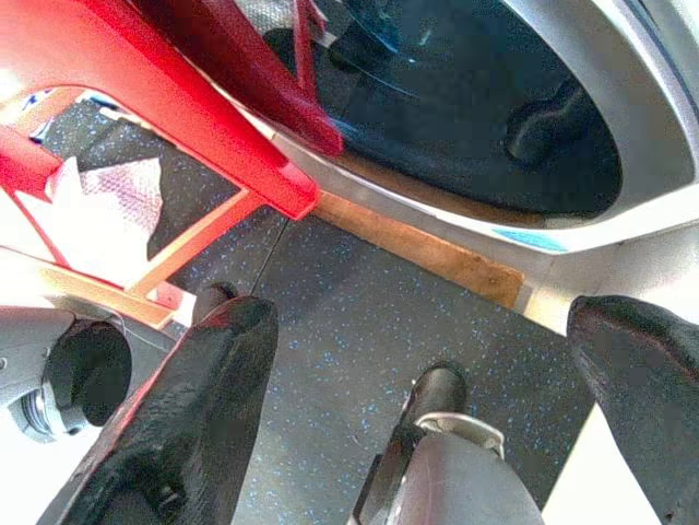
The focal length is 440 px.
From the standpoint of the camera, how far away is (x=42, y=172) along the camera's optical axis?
747 millimetres

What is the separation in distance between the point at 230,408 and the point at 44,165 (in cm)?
86.2

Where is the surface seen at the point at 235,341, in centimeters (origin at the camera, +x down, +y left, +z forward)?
(1.4, 1.9, 7.3)

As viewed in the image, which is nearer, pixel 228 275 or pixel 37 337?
pixel 37 337

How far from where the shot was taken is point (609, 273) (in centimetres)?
73.1

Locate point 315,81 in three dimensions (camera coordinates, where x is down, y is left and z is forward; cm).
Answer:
(-22.1, 4.5, 55.4)

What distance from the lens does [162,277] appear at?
0.584m

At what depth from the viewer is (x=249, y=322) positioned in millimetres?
81

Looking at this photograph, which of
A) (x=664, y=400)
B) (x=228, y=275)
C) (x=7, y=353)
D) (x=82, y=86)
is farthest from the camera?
(x=228, y=275)

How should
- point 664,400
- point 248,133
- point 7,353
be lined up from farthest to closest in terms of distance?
point 248,133 > point 7,353 > point 664,400

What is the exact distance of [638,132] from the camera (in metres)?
0.204

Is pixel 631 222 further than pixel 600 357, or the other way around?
pixel 631 222

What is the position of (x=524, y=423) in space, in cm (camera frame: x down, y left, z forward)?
(22.4, -23.5, 59.4)

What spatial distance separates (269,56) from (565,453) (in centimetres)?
60.7

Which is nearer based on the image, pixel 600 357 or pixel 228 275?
pixel 600 357

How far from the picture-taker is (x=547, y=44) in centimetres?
18.5

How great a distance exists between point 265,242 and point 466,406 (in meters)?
0.376

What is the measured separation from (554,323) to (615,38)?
67.8 centimetres

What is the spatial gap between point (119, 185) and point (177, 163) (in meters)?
0.109

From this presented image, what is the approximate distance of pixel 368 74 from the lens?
57.2 centimetres

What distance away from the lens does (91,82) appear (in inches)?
12.76

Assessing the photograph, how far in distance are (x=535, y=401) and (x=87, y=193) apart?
0.773 metres

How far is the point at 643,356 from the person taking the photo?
0.074 m
